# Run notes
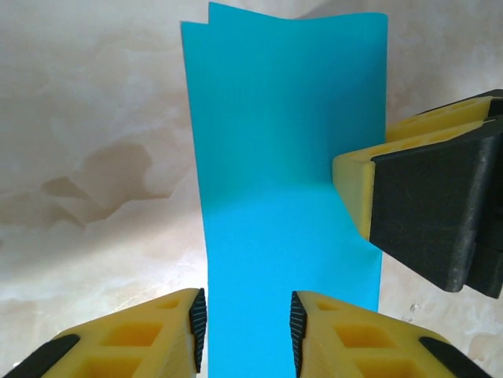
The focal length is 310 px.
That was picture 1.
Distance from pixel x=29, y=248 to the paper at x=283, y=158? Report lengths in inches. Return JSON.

{"result_in": 4}

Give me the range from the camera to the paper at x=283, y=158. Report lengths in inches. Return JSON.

{"result_in": 6}

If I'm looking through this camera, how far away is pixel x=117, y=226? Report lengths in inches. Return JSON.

{"result_in": 5}

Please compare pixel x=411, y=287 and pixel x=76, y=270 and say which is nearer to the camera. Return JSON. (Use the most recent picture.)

{"result": "pixel x=76, y=270"}

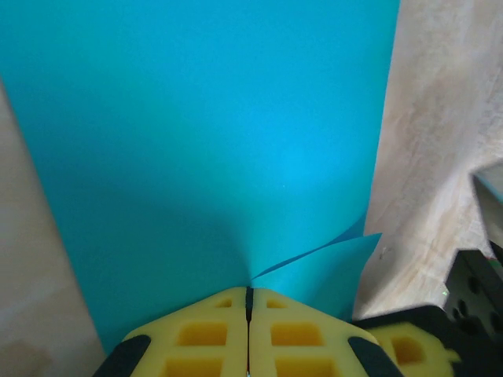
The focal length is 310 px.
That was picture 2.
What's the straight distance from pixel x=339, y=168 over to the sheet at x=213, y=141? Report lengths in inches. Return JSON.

{"result_in": 2}

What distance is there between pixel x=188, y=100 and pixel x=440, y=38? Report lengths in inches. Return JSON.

{"result_in": 5}

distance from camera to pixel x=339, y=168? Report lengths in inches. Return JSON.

{"result_in": 4}

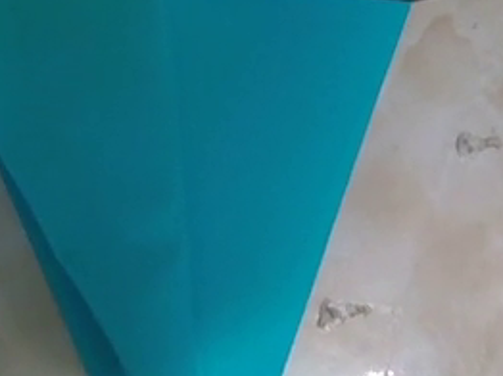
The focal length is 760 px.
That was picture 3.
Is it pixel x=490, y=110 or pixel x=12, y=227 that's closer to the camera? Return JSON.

{"result": "pixel x=12, y=227"}

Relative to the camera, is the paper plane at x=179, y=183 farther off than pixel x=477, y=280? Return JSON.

{"result": false}

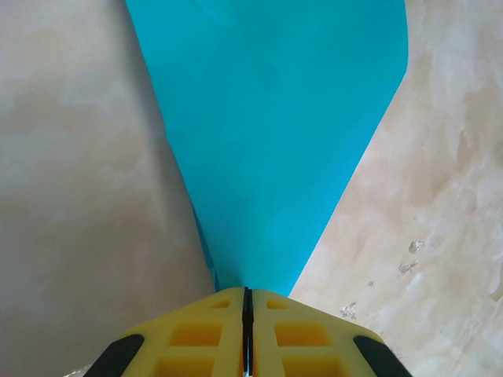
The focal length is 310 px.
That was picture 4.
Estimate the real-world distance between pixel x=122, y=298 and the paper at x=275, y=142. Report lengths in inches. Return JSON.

{"result_in": 3}

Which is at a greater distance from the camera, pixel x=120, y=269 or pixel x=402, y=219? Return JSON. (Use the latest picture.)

{"result": "pixel x=402, y=219"}

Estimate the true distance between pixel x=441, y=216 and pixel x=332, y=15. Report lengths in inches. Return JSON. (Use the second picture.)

{"result_in": 7}

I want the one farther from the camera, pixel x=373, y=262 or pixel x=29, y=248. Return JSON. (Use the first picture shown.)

{"result": "pixel x=373, y=262"}

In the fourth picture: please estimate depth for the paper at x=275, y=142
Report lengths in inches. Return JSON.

{"result_in": 4}

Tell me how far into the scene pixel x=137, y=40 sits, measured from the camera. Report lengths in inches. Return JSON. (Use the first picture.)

{"result_in": 5}

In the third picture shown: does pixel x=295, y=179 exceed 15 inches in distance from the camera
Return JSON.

{"result": false}

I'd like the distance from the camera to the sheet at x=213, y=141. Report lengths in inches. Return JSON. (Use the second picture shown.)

{"result_in": 3}

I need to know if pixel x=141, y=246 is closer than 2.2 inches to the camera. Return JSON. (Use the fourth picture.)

{"result": false}

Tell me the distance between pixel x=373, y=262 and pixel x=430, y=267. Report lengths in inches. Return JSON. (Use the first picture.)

{"result_in": 3}

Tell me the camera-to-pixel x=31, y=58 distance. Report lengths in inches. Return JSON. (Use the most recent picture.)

{"result_in": 3}

